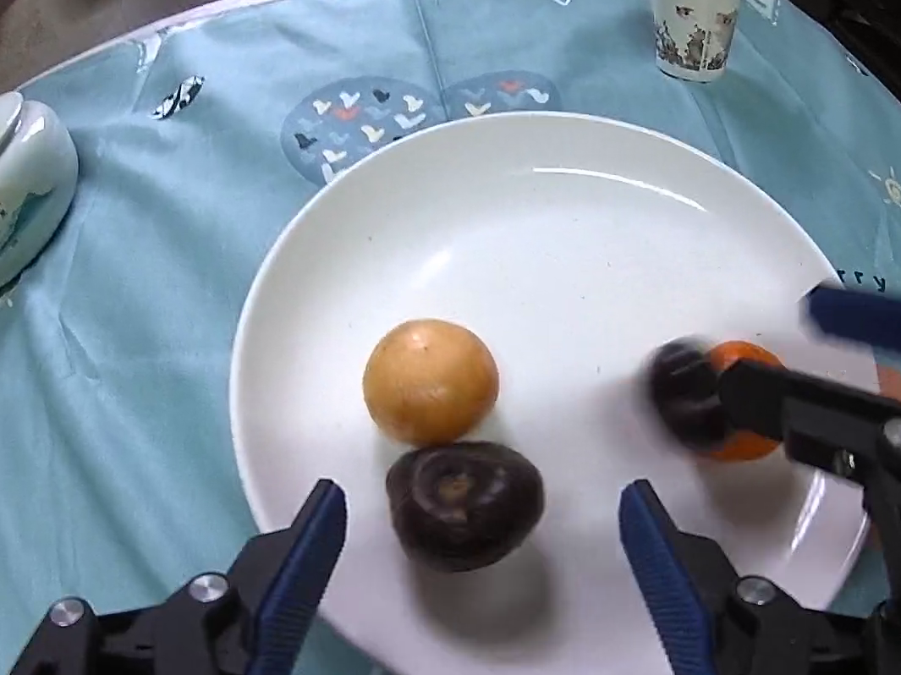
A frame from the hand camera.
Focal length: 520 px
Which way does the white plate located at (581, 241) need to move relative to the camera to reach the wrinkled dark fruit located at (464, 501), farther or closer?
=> closer
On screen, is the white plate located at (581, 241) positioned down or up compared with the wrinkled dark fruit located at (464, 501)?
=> up
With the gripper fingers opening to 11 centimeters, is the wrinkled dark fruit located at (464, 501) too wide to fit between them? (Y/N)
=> N
